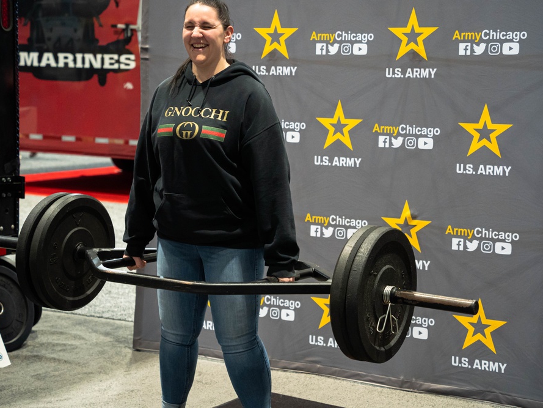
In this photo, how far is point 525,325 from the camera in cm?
328

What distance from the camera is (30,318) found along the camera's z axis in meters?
3.96

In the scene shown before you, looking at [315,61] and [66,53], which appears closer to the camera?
[315,61]

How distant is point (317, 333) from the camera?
3.69 meters

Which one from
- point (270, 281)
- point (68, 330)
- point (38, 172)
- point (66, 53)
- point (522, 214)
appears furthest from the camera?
point (38, 172)

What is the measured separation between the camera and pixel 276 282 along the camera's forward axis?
2340 mm

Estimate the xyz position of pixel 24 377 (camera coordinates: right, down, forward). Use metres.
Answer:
(-1.19, 0.84, 3.59)

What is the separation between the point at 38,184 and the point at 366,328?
779 centimetres

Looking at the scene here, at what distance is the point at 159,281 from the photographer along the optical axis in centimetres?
237

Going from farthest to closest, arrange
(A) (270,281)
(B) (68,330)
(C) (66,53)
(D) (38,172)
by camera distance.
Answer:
(D) (38,172), (C) (66,53), (B) (68,330), (A) (270,281)

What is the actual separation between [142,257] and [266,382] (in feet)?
2.08

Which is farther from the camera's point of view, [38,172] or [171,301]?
[38,172]

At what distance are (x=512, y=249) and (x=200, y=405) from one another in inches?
60.8

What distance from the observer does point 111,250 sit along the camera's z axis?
9.14 feet

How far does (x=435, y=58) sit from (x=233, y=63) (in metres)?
1.21

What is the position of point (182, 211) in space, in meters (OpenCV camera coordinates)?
(-0.29, 0.02, 2.46)

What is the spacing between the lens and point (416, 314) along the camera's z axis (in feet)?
11.5

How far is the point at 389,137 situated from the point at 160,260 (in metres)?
1.35

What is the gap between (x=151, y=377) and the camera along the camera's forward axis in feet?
12.0

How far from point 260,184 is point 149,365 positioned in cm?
178

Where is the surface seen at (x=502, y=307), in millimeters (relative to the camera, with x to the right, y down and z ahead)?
(1032, 464, 3323)

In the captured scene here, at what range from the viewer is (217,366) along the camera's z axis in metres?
3.84

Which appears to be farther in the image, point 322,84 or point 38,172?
point 38,172
